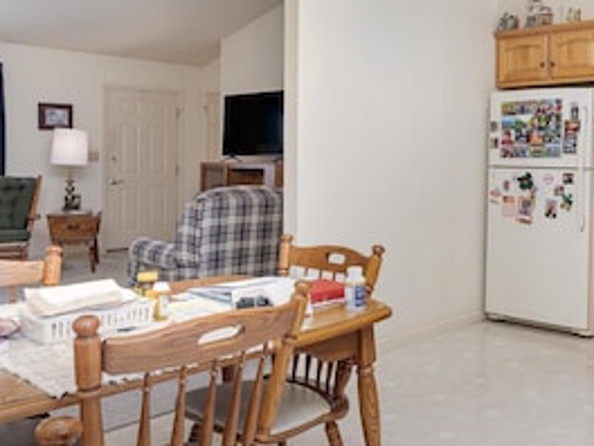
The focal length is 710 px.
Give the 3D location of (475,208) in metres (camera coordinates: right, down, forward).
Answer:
(1.22, -0.09, 4.73)

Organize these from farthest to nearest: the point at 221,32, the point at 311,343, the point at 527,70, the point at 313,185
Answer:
the point at 221,32 > the point at 527,70 > the point at 313,185 > the point at 311,343

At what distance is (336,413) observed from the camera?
6.85 ft

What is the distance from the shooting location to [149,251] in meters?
4.36

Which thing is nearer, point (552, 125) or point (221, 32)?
point (552, 125)

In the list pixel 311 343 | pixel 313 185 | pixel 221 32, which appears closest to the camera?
pixel 311 343

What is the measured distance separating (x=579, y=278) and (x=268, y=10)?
15.6 ft

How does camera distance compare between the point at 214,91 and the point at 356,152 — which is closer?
the point at 356,152

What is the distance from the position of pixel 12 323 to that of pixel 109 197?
21.8 ft

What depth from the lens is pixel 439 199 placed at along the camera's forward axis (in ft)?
14.6

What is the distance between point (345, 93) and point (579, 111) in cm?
150

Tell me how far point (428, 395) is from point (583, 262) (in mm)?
1464

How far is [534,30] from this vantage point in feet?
14.6

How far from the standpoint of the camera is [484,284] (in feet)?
15.7

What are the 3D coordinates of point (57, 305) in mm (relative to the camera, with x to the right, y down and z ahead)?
(-541, 183, 1887)

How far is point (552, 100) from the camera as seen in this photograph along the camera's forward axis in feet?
14.0

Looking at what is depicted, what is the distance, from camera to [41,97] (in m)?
7.88

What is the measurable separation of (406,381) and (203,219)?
4.43 ft

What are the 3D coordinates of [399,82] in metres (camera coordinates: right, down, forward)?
(0.61, -0.84, 4.15)

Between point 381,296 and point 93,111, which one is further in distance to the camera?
point 93,111

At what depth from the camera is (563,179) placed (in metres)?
4.24

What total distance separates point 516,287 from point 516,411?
1507mm

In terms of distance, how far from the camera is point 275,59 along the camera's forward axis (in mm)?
7723
